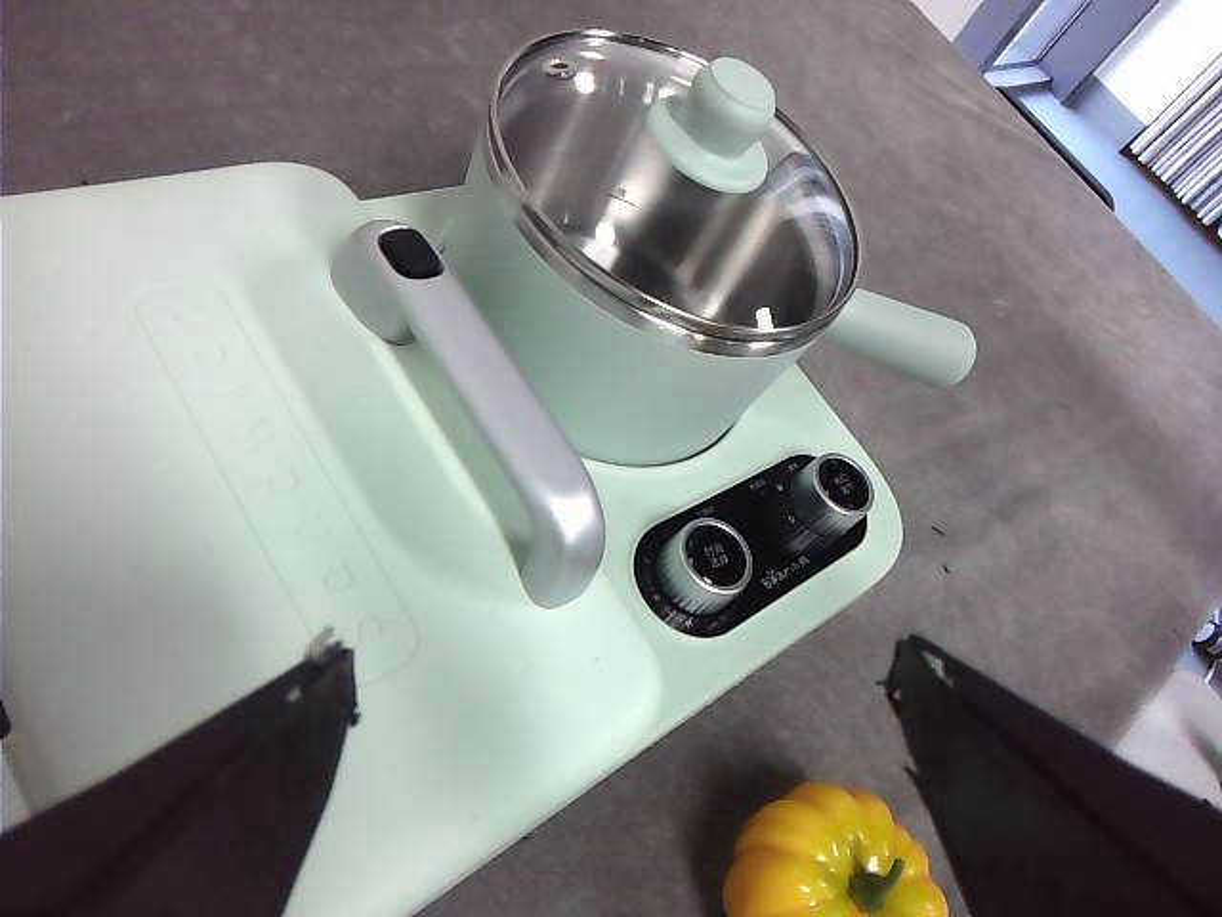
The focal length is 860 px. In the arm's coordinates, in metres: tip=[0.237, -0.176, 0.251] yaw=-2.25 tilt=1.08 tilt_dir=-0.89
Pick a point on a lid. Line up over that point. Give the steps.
Lid: at (673, 182)
Where the gripper would land: (439, 899)
Gap right in the picture ≈ 0.040 m
Gap up in the picture ≈ 0.223 m
Picture right, in the arm's axes = (cos(yaw), sin(yaw)) = (cos(-2.25), sin(-2.25)) = (-0.628, -0.778)
Picture up, in the arm's axes = (-sin(yaw), cos(yaw)) = (0.778, -0.628)
Move = gap right * picture right + gap up * picture up = 0.040 * (-0.628, -0.778) + 0.223 * (0.778, -0.628) = (0.148, -0.171) m
Goal = tip + move = (0.237, -0.176) + (0.148, -0.171) = (0.385, -0.347) m
Distance to move = sqrt(0.148^2 + (-0.171)^2) = 0.226 m
Lined up to begin with (within 0.02 m)? 0.226 >= 0.02, so no
